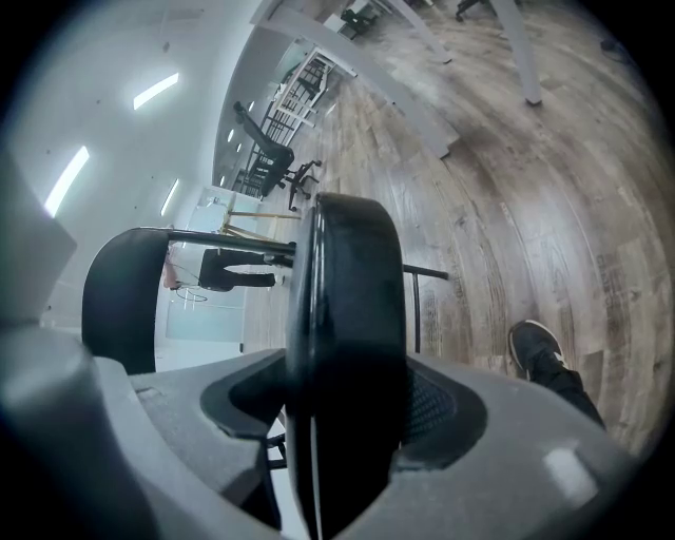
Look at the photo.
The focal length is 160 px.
In this picture, how far from the camera is the point at <207, 210>?
Roughly 4.17 meters.
Find the distance between the point at <291, 151> and the camera.
Roughly 1.41 meters.
Please report the distance between the lens and the point at <193, 302>.
Roughly 3.54 meters.
Between the point at <217, 263> and the point at <452, 258>, what's closest to the camera?
The point at <452, 258>.
